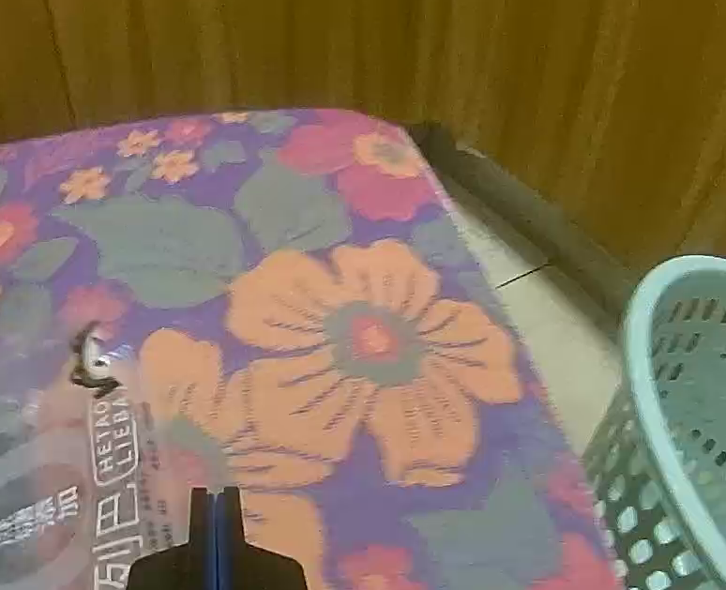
Determine the distance from pixel (116, 147) to pixel (38, 97). In m, please. Round it.
0.21
What is the depth value of pixel (38, 97), in m? Round it.
0.43
I want the one farther from the camera, pixel (116, 147) or pixel (519, 224).
pixel (519, 224)
From the camera, how far is pixel (329, 453), in m? Round it.
0.18
